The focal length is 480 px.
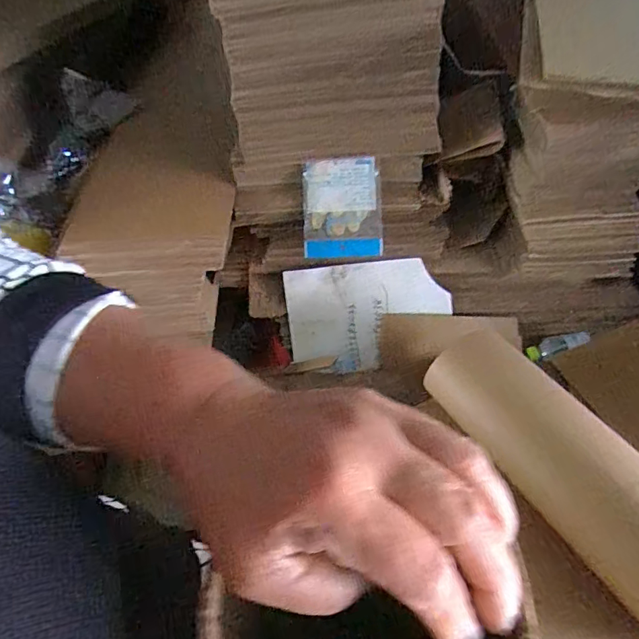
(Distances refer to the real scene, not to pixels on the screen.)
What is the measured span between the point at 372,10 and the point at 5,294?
26.53 inches

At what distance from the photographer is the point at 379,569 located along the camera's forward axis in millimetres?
160

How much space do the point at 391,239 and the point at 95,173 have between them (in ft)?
2.001

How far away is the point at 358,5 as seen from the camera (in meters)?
0.701

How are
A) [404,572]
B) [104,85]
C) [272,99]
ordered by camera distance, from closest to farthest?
1. [404,572]
2. [272,99]
3. [104,85]

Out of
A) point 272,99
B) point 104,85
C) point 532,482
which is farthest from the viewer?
point 104,85

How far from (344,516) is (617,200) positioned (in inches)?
34.21

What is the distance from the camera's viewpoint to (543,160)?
0.793 meters

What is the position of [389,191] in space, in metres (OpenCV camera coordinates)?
(0.126, -0.232, 0.871)

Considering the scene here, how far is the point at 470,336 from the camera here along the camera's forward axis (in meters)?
0.767

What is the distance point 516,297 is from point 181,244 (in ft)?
2.051

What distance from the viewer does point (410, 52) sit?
0.743 meters

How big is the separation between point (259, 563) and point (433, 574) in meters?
0.061

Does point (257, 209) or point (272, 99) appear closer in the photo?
point (272, 99)

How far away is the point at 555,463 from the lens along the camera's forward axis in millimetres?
655

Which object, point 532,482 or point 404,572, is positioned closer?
point 404,572

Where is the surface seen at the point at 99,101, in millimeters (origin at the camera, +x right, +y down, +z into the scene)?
(-475, -471, 1039)

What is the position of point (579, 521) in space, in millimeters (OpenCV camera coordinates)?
(332, 258, 615)

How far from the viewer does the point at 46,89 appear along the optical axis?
1012 mm

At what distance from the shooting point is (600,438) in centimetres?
63.3

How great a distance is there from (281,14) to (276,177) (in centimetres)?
25.3

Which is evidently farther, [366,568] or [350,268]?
[350,268]

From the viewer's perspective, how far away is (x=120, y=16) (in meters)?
0.859
